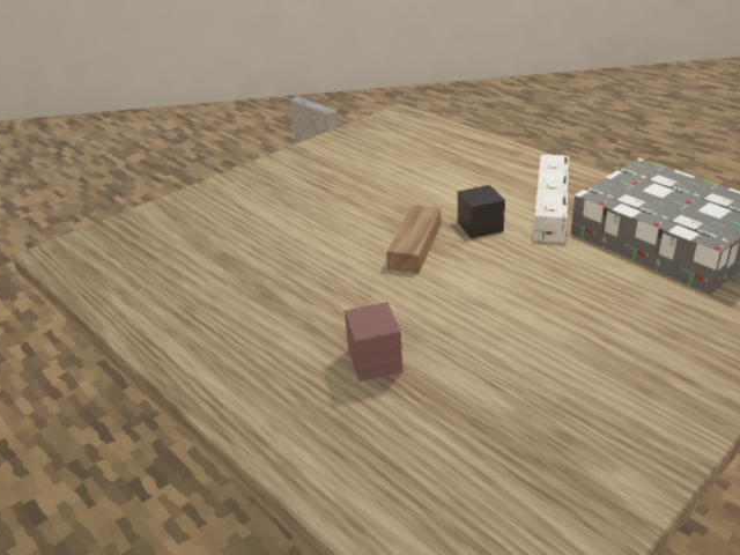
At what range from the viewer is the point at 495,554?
0.56 m

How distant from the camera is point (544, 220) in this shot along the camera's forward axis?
36.29 inches

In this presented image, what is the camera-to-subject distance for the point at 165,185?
2573mm

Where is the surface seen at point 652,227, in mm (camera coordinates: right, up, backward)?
(342, 61, -845)

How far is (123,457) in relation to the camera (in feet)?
5.00

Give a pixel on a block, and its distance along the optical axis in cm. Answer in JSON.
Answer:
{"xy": [374, 341], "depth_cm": 71.5}

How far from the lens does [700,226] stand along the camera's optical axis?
835 millimetres

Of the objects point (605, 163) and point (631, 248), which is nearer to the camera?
point (631, 248)

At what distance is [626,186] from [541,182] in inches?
4.71

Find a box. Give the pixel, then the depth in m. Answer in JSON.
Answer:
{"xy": [674, 223], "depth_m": 0.843}

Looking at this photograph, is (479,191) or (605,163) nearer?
(479,191)

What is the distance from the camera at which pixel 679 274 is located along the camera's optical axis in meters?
0.84

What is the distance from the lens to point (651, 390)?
2.292 feet

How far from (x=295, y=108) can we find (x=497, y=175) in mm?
1510

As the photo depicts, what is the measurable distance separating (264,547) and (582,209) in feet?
2.77

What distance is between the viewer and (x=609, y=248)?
2.983ft

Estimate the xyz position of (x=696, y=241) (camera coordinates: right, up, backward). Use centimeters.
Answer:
(37.9, 4.2, -80.9)

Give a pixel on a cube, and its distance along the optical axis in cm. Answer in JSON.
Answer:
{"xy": [480, 211], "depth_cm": 93.7}

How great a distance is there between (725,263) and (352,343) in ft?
1.46

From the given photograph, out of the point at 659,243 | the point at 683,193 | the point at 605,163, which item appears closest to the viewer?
the point at 659,243
